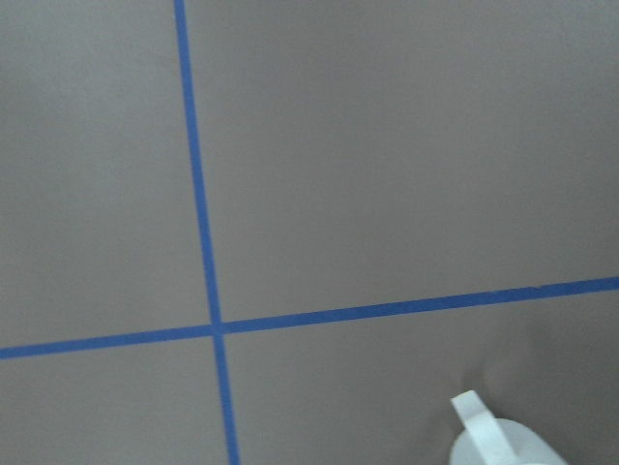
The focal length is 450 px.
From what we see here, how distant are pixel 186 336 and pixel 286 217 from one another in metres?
0.14

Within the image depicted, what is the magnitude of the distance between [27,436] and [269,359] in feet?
0.80

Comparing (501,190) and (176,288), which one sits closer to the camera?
(501,190)

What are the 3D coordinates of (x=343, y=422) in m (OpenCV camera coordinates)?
(0.028, 0.155, 0.372)

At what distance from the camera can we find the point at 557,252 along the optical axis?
0.36m

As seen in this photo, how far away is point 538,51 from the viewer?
1.213 feet

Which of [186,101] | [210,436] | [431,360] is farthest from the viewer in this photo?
[186,101]

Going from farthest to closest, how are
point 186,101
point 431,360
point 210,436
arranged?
point 186,101
point 210,436
point 431,360

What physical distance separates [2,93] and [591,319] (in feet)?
1.88

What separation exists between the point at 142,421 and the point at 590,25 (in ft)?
1.66

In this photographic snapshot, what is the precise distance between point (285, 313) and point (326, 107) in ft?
0.60

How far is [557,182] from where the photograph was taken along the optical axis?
0.36m

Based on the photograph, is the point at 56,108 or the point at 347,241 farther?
the point at 56,108

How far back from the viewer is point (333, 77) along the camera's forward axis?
1.298ft

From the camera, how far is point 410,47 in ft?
1.27

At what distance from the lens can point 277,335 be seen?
0.39 m

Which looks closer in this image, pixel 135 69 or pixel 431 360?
pixel 431 360

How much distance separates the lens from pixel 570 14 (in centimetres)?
36.8

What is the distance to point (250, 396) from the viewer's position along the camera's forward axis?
1.266 feet

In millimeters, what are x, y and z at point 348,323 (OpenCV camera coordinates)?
(32, 74, 377)

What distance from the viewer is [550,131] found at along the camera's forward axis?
36.3 cm

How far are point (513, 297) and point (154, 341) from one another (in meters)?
0.31

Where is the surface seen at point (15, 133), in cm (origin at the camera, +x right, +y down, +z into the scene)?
(-28.9, -10.0, 44.1)
